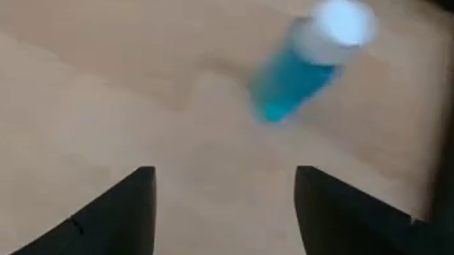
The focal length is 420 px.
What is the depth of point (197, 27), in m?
0.27
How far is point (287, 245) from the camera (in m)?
0.23
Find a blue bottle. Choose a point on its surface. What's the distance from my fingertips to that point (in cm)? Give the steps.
Where the fingertips would meet: pixel (225, 182), depth ≈ 10.9 cm
Blue bottle: pixel (331, 33), depth ≈ 17.5 cm
Forward = object depth - fingertip depth = 17.5 - 10.9 = 6.6 cm
Right of the fingertips ≈ 5.0 cm
Down from the fingertips ≈ -5.1 cm
Total distance = sqrt(forward^2 + right^2 + down^2) = sqrt(6.6^2 + 5.0^2 + (-5.1)^2) = 9.7 cm
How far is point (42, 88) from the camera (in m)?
0.24
